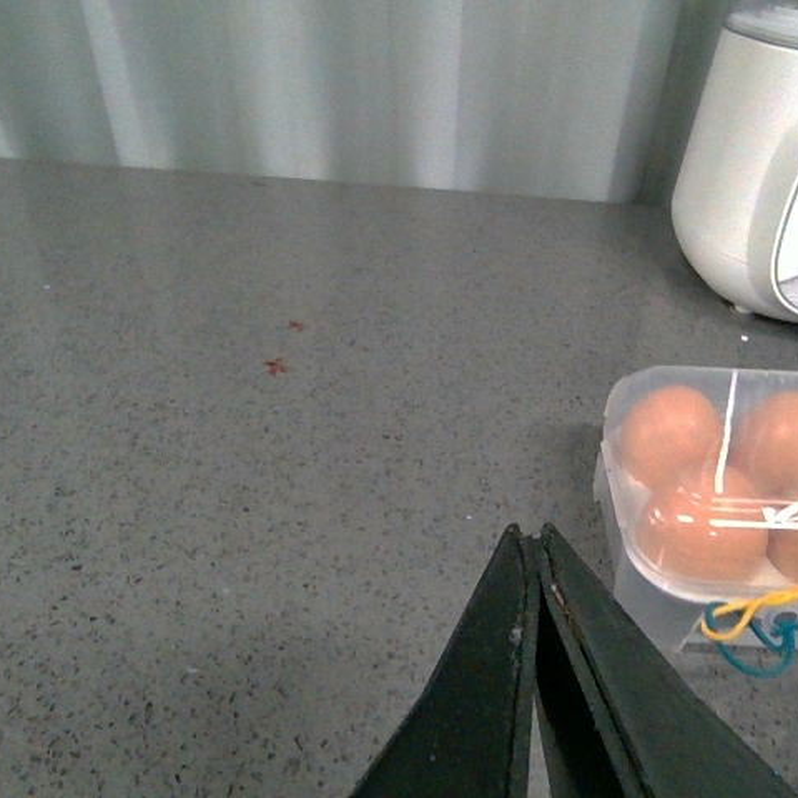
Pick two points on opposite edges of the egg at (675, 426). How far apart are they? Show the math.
Physical span: about 4.2 cm
Edges: (622, 462), (711, 403)
Apparent span = sqrt((711 - 622)^2 + (462 - 403)^2) = 107 px
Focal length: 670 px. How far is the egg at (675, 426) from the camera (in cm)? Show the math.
Depth = focal length * physical span / apparent span = 670 * 4.2 / 107 = 26.3 cm
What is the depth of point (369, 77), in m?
0.599
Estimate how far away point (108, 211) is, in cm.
57.8
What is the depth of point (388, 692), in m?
0.215
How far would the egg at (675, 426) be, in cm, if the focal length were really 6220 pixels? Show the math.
Depth = focal length * physical span / apparent span = 6220 * 4.2 / 107 = 244.1 cm
